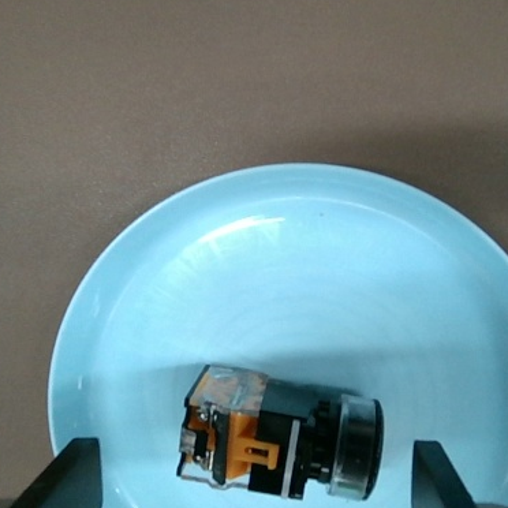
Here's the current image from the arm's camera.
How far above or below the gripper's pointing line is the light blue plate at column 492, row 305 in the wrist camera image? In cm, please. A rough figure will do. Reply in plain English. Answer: Estimate: 5 cm up.
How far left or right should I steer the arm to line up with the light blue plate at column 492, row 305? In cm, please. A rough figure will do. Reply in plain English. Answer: Estimate: 8 cm right.
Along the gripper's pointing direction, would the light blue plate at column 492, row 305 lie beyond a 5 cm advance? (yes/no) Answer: No.
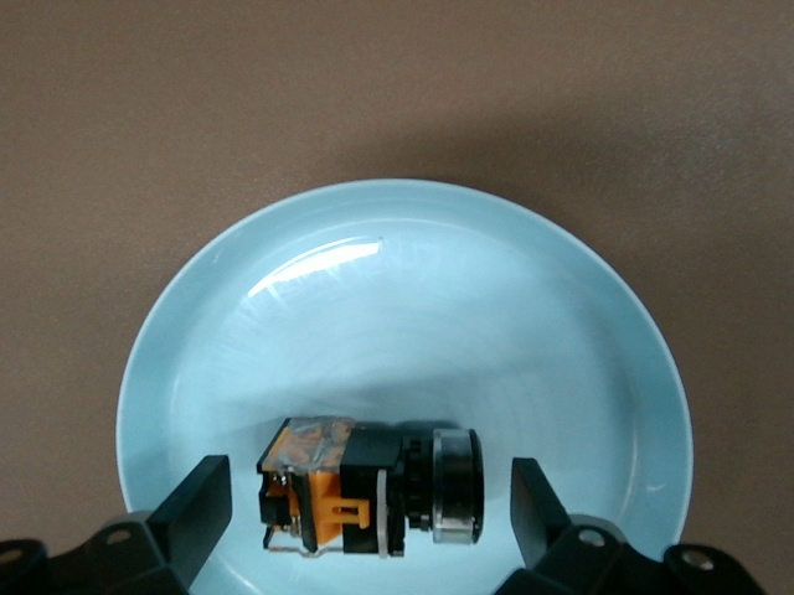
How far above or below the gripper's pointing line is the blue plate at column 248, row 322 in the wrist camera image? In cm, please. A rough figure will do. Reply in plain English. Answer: Estimate: 6 cm up.
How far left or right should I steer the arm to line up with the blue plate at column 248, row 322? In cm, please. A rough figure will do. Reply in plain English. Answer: Estimate: 4 cm left.
